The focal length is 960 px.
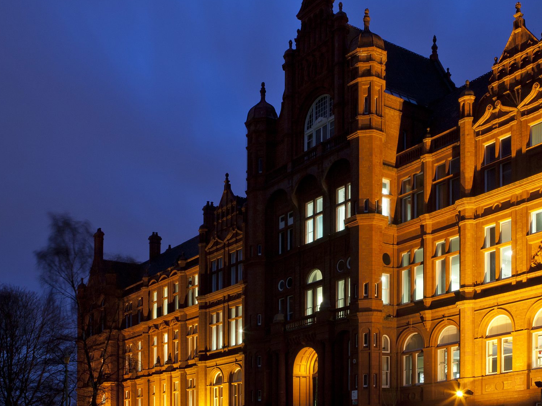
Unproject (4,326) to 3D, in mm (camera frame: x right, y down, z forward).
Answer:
(-17717, 8259, 65262)

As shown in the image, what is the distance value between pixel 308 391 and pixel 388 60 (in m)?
20.8

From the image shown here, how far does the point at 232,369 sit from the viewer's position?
68.0 metres

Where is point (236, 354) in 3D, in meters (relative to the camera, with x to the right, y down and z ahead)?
(-2.41, 10.57, 67.18)

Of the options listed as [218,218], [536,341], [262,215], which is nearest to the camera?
[536,341]

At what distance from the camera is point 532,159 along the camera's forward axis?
44906mm

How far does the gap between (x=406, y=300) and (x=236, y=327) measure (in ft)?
66.7

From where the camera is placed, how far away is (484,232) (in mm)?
47281

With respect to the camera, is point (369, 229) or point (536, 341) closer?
point (536, 341)

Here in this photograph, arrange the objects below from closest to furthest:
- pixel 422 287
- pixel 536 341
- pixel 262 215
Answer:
pixel 536 341 < pixel 422 287 < pixel 262 215

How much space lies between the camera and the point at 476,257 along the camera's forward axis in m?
47.1

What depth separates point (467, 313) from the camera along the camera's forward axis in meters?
46.3

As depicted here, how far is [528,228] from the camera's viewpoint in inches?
1738

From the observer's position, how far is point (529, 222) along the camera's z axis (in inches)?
1740

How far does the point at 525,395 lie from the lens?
42553 mm

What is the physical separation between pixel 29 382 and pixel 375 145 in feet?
97.5

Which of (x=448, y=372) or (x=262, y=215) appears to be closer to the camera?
(x=448, y=372)

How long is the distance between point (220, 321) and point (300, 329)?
647 inches

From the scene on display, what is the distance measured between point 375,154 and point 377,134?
105 cm

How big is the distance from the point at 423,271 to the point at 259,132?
17820mm

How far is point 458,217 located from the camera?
158 ft

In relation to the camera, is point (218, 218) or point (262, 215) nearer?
point (262, 215)

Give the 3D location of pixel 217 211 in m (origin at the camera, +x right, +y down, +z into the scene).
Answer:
(-4.11, 0.67, 74.45)
